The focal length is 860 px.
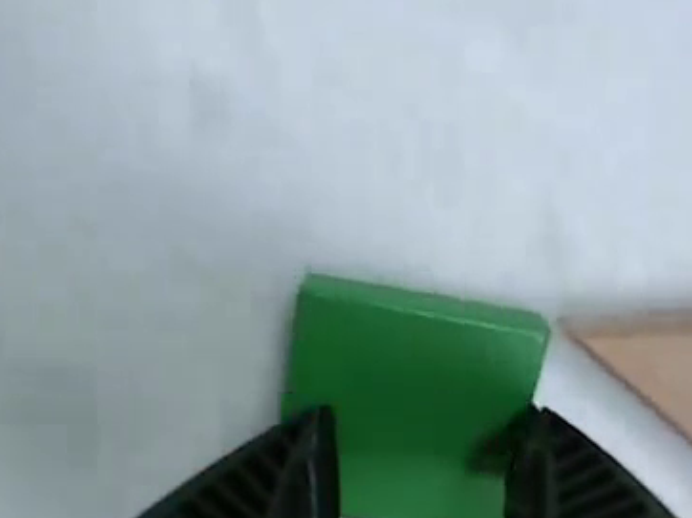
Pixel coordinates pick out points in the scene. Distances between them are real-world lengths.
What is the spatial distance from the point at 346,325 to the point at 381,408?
0.044ft

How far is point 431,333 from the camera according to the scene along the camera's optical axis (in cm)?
11.7

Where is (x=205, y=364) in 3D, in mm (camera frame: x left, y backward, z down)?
(21, -129, 16)

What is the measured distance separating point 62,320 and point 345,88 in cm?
5.4

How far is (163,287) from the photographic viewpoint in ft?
0.413

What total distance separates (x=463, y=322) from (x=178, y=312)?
0.042 m

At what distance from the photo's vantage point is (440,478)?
0.410 feet

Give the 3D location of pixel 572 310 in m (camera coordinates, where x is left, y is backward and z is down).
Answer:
(-0.033, -0.122, 0.007)

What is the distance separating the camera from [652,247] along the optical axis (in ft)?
0.389

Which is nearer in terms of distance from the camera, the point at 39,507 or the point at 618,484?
the point at 618,484

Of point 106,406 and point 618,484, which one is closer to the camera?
point 618,484

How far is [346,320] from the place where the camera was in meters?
0.118

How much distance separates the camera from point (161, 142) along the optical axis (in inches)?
4.72

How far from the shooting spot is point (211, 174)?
121 mm

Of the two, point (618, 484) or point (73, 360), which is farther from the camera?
point (73, 360)

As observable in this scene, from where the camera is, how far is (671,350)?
118 millimetres

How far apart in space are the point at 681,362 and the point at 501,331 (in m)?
0.026

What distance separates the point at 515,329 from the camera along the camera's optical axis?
11.6 centimetres

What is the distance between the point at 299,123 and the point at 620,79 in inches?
1.69

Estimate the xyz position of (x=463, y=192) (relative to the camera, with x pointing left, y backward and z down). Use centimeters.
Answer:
(-1.6, -11.8, -0.9)

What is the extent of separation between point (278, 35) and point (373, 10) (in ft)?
0.042
